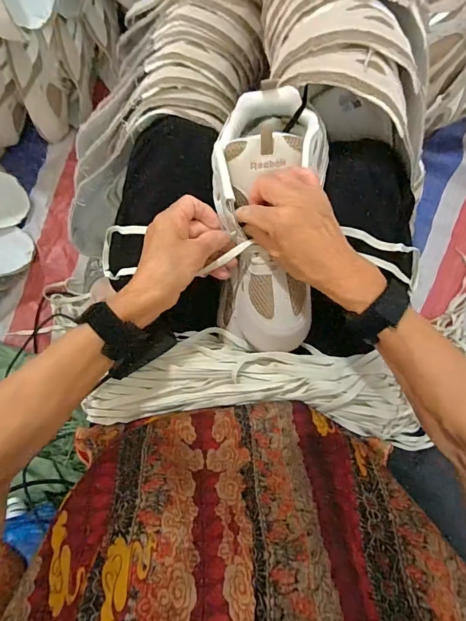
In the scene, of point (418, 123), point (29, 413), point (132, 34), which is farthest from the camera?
point (132, 34)

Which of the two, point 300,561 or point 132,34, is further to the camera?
point 132,34

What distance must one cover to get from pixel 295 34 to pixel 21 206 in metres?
0.525

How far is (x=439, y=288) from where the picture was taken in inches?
28.45

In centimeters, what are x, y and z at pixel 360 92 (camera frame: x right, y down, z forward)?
(12.2, -20.8, 37.4)

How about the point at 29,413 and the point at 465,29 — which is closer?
the point at 29,413

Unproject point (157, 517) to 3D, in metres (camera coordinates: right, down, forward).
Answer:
(-0.046, 0.125, 0.233)

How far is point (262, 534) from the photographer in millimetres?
246

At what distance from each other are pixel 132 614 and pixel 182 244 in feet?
0.852

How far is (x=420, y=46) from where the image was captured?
405mm

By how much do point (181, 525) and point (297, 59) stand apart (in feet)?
1.384

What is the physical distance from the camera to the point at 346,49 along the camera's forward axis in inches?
14.58

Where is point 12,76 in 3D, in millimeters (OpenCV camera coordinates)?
(-334, -355, 605)

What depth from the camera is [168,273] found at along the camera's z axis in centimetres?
33.4

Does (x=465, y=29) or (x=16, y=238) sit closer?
(x=465, y=29)

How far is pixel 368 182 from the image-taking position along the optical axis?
1.559ft

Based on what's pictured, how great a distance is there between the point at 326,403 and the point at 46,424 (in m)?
0.253

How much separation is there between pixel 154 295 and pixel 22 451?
15.6 cm

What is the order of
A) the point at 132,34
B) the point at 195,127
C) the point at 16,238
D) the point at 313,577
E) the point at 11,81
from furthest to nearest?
the point at 16,238 → the point at 11,81 → the point at 132,34 → the point at 195,127 → the point at 313,577

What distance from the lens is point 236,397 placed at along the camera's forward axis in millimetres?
389

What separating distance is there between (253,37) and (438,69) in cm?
28.7

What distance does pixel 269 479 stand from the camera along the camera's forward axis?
293 mm

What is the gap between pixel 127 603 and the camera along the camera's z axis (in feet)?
0.629
